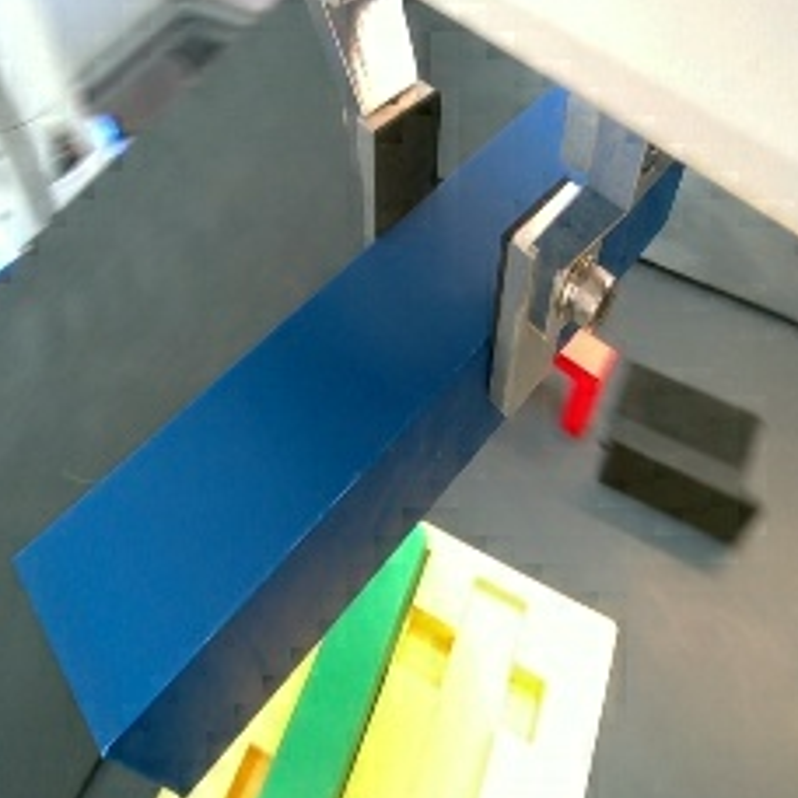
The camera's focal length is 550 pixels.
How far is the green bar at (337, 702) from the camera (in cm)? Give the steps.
Physical span ≈ 3.8 cm
Opposite edges: (306, 690), (368, 715)
Span in pixels = √((368 − 306)² + (715 − 690)²) = 67 px
Depth = focal length × physical span ÷ span in pixels = 550 × 3.8 ÷ 67 = 31.2 cm
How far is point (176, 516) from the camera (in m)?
0.117
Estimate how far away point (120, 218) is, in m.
0.410
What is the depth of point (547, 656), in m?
0.360
